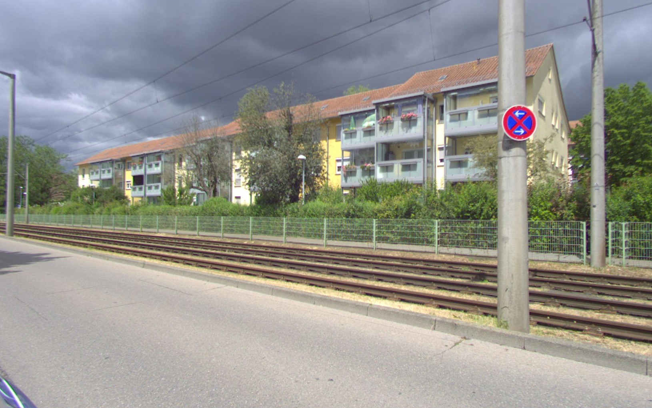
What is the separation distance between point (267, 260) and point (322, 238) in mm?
6528

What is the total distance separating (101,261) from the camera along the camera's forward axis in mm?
11903

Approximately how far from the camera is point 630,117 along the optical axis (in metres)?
35.1

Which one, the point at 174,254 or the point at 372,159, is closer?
the point at 174,254

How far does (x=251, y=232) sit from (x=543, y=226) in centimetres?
1275

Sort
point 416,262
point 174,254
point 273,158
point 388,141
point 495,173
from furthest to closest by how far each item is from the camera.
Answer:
1. point 388,141
2. point 273,158
3. point 495,173
4. point 174,254
5. point 416,262

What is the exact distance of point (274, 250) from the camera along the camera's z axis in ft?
53.3

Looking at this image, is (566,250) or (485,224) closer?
(566,250)

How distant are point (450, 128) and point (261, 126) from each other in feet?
34.9

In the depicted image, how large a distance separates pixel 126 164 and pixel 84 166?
14147 mm

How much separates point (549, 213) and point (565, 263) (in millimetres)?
2548

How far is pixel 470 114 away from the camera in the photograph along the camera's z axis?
71.7 ft

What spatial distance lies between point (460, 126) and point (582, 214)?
11.0m

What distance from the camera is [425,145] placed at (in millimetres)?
23609

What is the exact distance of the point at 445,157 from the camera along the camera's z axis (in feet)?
74.2

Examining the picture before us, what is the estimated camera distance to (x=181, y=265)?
1202cm

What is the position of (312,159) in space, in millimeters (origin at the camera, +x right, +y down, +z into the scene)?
(-719, -2310, 21335)

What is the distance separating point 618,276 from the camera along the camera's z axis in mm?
8554

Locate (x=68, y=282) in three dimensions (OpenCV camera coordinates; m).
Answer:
(-5.53, 1.62, 8.68)

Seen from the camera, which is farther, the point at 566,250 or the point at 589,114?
the point at 589,114

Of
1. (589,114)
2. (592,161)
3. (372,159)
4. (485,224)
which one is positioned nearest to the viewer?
(485,224)

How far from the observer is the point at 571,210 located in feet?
40.3

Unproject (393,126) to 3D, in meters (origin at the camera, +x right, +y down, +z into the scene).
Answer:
(4.24, -4.71, 24.91)
